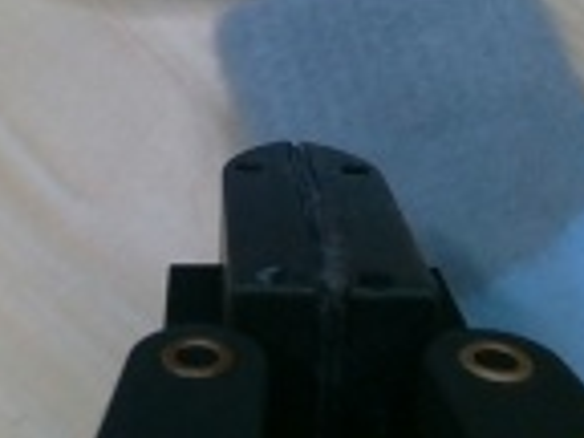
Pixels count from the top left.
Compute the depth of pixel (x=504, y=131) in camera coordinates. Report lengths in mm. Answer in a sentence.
In this image, the depth of pixel (x=504, y=131) is roughly 139 millimetres.

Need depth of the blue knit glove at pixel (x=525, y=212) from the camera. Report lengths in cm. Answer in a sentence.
The distance from the camera to the blue knit glove at pixel (x=525, y=212) is 13.1 centimetres.

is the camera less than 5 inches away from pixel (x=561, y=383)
yes

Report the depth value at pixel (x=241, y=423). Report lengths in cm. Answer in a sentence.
Seen from the camera, pixel (x=241, y=423) lies at a depth of 6.4 centimetres.

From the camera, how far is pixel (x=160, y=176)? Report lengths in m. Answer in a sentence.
The distance from the camera to pixel (x=160, y=176) is 0.152 metres.

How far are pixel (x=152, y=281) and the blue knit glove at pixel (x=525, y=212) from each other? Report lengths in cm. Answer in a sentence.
The distance of pixel (x=152, y=281) from the blue knit glove at pixel (x=525, y=212) is about 5.9 centimetres.

